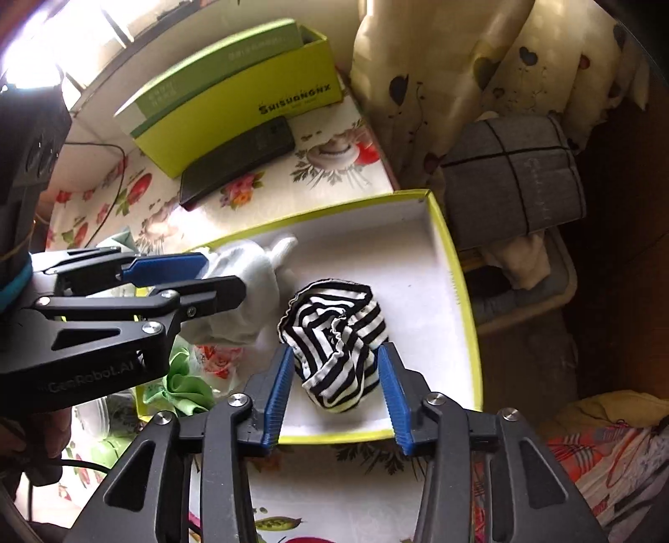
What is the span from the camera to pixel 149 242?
0.276 meters

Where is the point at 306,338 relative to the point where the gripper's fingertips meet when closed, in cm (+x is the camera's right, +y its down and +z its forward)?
(-1.8, -0.4, 2.5)

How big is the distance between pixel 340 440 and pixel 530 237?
0.482 m

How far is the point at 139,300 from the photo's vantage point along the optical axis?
0.080 meters

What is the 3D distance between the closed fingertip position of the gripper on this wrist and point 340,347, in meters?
0.019

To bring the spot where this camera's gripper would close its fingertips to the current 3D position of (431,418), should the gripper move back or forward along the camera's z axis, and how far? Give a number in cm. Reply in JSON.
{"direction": "back", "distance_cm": 5.7}

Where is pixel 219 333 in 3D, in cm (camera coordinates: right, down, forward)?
(-6.9, 3.0, 14.3)

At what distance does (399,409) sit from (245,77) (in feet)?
1.096

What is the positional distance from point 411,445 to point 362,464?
0.127 meters

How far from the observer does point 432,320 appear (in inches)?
6.65

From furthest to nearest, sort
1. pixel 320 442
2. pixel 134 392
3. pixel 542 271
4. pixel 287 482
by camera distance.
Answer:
pixel 542 271 → pixel 134 392 → pixel 287 482 → pixel 320 442

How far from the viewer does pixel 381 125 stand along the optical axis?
0.297 metres

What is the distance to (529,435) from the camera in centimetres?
5.2

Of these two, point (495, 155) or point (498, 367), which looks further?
point (498, 367)

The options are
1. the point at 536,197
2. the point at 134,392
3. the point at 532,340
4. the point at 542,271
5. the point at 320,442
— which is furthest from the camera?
the point at 532,340

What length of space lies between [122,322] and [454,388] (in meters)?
0.185

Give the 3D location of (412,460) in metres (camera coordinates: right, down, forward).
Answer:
(0.057, 0.129, 0.150)

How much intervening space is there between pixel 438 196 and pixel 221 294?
388 mm

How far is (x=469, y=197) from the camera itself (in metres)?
0.383

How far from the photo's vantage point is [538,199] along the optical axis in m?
0.346

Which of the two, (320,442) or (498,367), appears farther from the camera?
(498,367)

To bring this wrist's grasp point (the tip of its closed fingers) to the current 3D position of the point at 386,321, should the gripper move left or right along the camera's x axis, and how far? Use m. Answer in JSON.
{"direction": "right", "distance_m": 0.036}

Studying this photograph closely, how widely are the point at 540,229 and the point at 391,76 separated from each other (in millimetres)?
384

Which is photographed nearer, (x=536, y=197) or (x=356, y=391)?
(x=356, y=391)

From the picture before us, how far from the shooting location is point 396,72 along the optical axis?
0.723ft

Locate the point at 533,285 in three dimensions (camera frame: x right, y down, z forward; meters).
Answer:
(0.403, 0.003, 0.404)

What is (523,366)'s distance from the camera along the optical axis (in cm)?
66.8
